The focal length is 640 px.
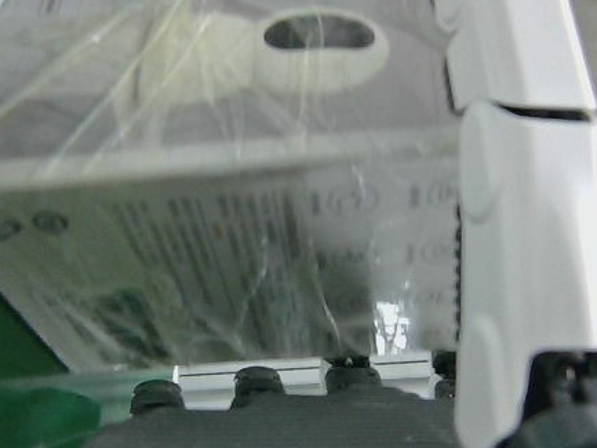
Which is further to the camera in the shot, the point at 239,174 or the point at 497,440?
the point at 239,174

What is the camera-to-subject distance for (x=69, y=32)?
0.621ft

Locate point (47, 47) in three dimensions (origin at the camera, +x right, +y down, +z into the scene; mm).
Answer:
(-73, -51, 184)

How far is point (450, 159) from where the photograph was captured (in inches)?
5.94

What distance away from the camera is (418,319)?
20.7 centimetres

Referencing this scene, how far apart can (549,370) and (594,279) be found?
17 mm

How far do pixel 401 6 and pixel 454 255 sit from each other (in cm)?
7.2

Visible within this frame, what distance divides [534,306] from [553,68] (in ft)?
0.142

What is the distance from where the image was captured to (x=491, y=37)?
0.121 m

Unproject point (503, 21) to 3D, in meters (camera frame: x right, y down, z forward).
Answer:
(0.038, -0.038, 0.120)

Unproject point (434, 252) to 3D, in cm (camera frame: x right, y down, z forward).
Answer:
(4.9, 1.0, 23.0)

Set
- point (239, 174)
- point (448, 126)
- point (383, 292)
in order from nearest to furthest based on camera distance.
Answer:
point (448, 126), point (239, 174), point (383, 292)

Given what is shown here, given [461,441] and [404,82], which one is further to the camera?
[404,82]

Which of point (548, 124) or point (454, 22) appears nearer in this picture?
point (548, 124)

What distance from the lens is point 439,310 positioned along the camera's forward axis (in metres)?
0.204

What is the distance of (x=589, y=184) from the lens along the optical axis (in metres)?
0.110

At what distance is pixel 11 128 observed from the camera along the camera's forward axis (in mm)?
169

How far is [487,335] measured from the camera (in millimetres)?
112

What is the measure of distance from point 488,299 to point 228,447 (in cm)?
6.9

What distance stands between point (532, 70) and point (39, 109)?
0.123 meters

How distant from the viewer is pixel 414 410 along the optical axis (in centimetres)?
16.4

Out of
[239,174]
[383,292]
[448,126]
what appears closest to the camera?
[448,126]

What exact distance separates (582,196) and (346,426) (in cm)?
7.9
